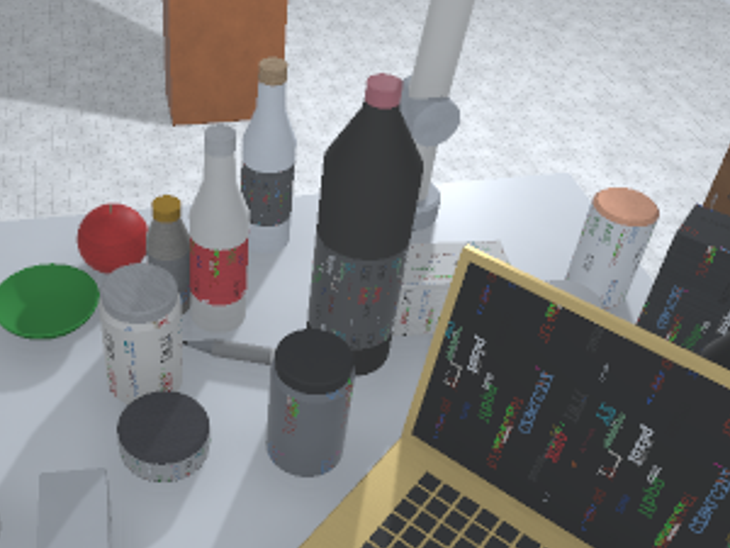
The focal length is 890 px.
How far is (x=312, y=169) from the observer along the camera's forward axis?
2.423 m

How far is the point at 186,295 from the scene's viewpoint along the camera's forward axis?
943 millimetres

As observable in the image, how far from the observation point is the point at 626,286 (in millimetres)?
1027

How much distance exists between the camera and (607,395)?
0.725 metres

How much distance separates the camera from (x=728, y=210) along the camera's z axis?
4.343 feet

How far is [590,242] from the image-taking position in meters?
0.999

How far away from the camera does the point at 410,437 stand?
849 mm

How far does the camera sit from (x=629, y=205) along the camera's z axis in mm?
983

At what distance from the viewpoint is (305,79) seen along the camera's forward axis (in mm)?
2790

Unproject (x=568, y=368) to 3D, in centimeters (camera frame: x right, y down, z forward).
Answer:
(15.4, 7.3, 73.5)
